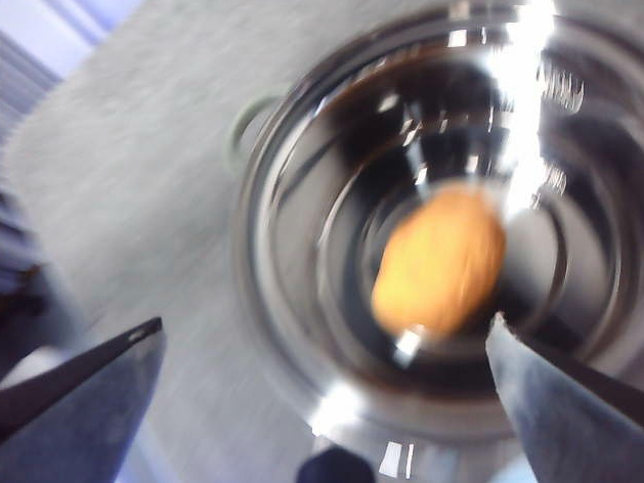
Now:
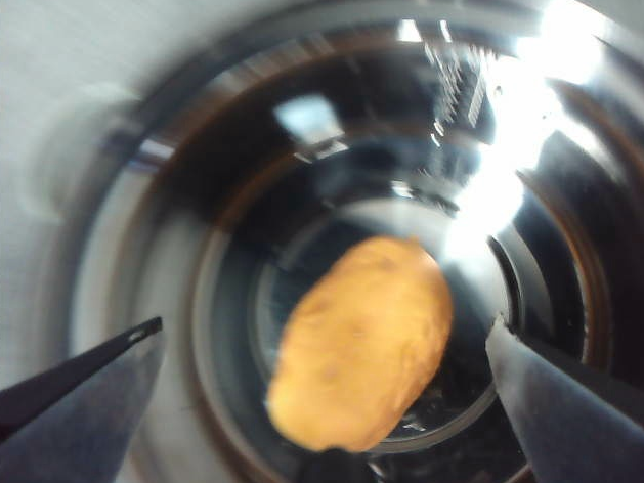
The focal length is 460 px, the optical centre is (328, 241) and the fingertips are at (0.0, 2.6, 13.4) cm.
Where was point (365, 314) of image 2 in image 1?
[439, 238]
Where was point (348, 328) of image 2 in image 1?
[427, 247]
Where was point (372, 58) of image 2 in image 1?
[436, 63]
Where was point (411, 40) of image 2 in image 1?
[458, 46]
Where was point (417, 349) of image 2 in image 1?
[475, 259]
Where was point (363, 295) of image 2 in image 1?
[439, 228]
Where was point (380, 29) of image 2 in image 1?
[437, 40]
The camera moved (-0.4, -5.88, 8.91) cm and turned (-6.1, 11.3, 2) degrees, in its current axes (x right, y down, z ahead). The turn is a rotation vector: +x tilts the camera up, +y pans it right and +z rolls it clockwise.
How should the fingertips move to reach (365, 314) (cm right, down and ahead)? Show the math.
Match in image 1: (439, 238)
Lens distortion: small
Without the rotation = (439, 238) rotated by (6.1, -11.3, -2) degrees = (346, 187)
Shift in y = 187 - 314 = -127 px
Pixels from centre = 187 - 241 = -54 px
Depth = (focal length * move down - pixels from centre * move ahead) / shift = (460 * (-5.88) - (-54) * 8.91) / (-127) = (-2704.8 - (-481.14)) / (-127) = -2223.66 / (-127) = 17.5 cm
Right of the camera = (x - centre x) * depth / focal length = (365 - 328) * 17.5 / 460 = 1.4 cm
Down from the camera = (y - centre y) * depth / focal length = (314 - 241) * 17.5 / 460 = 2.8 cm
From the fingertips = (right, down, depth) - fingertips = (1.4, 2.8, 17.5) - (0.0, 2.6, 13.4) = (1.4, 0.2, 4.1) cm
Between the fingers? no
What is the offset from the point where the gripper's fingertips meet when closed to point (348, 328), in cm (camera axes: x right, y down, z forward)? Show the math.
Match in image 1: (427, 247)
Lens distortion: small
Without the rotation = (427, 247) rotated by (6.1, -11.3, -2) degrees = (334, 196)
Shift in y = 196 - 328 = -132 px
Pixels from centre = 196 - 241 = -45 px
Depth = (focal length * move down - pixels from centre * move ahead) / shift = (460 * (-5.88) - (-45) * 8.91) / (-132) = (-2704.8 - (-400.95)) / (-132) = -2303.85 / (-132) = 17.5 cm
Right of the camera = (x - centre x) * depth / focal length = (348 - 328) * 17.5 / 460 = 0.8 cm
Down from the camera = (y - centre y) * depth / focal length = (328 - 241) * 17.5 / 460 = 3.3 cm
From the fingertips = (right, down, depth) - fingertips = (0.8, 3.3, 17.5) - (0.0, 2.6, 13.4) = (0.8, 0.7, 4.1) cm
Between the fingers? no
